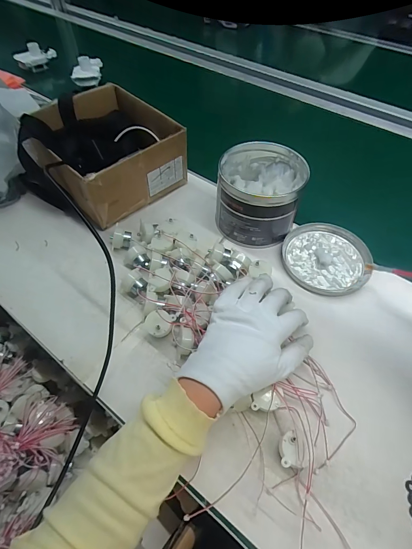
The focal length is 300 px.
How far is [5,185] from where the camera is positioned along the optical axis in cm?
51.0

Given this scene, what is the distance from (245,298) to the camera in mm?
351

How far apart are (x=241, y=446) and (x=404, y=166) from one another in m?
0.900

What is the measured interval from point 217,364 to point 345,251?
11.76 inches

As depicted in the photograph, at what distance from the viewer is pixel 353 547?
268 millimetres

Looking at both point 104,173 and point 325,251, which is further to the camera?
point 325,251

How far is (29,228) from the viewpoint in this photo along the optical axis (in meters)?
0.492

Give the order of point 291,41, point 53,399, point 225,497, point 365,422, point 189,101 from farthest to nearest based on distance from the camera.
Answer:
point 291,41 → point 189,101 → point 53,399 → point 365,422 → point 225,497

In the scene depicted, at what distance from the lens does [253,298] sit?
348mm

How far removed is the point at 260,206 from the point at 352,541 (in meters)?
0.381

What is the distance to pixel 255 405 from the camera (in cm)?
31.9

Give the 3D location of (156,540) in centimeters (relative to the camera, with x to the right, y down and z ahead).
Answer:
(-6.2, 33.7, 38.2)

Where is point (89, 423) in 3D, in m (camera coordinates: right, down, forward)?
(-0.159, 0.205, 0.414)

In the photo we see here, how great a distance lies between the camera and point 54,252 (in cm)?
46.3

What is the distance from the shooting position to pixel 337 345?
1.221 ft

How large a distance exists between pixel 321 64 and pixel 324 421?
5.152 feet

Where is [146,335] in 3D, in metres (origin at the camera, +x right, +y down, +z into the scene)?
(-0.076, 0.077, 0.384)

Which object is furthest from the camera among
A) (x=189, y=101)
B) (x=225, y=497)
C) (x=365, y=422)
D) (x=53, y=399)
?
(x=189, y=101)

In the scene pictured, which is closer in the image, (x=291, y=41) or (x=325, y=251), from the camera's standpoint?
(x=325, y=251)

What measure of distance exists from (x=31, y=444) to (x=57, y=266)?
23.9 centimetres

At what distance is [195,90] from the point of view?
108.6 cm

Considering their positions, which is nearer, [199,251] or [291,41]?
[199,251]

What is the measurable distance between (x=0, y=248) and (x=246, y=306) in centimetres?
39.0
